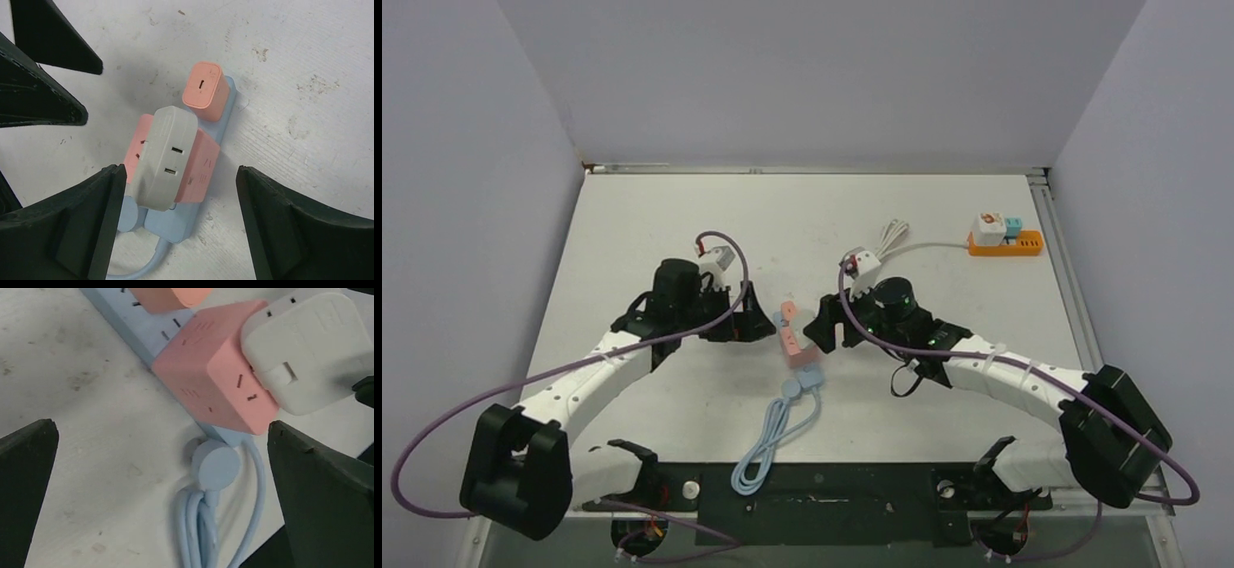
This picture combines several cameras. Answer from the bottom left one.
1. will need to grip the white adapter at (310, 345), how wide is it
about 57 mm
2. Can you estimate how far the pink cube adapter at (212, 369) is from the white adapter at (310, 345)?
about 50 mm
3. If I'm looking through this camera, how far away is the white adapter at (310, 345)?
about 175 mm
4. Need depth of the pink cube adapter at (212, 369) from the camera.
about 186 mm
